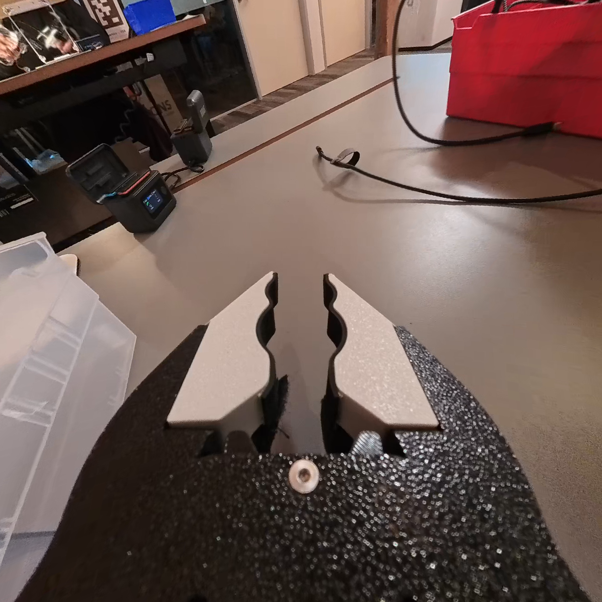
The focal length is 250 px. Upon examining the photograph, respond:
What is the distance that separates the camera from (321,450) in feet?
0.470

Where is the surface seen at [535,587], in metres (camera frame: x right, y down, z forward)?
(0.035, 0.043, 0.038)

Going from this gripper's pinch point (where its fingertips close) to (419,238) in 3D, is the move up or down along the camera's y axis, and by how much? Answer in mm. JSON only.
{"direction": "up", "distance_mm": 42}

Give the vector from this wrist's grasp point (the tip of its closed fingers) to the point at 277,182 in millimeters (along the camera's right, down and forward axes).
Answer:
(-33, -153, 205)

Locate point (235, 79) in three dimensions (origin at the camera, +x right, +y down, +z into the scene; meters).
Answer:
(-0.854, -2.884, 3.284)

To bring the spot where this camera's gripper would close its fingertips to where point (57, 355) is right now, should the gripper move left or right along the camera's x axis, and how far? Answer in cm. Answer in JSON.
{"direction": "left", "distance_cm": 13.9}

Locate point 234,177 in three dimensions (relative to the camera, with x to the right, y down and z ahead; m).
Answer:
(-0.105, -0.193, 0.396)

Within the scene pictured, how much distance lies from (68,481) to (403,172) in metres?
0.391

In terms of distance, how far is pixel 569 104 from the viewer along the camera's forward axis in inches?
10.45

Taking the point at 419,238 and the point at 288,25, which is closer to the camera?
the point at 419,238

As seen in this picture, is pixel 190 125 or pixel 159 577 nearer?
pixel 159 577

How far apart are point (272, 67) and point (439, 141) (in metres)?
4.342

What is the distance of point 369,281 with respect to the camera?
212 mm

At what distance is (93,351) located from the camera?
173mm

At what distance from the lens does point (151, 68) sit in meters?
1.207

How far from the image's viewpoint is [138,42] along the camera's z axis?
1109 mm

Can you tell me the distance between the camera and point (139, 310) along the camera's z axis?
24.8 cm

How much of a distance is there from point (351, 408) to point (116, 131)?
1.925 meters

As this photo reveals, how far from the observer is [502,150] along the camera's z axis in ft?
0.956

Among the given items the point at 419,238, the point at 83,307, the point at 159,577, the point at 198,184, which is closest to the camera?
the point at 159,577

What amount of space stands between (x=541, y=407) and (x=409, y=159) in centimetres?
30.2

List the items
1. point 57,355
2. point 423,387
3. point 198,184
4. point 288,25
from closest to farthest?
point 423,387 < point 57,355 < point 198,184 < point 288,25

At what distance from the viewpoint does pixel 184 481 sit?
0.049 m

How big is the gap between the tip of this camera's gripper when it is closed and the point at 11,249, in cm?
17.9

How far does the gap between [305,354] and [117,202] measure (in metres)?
0.299

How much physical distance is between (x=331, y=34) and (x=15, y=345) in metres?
5.261

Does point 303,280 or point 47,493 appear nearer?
point 47,493
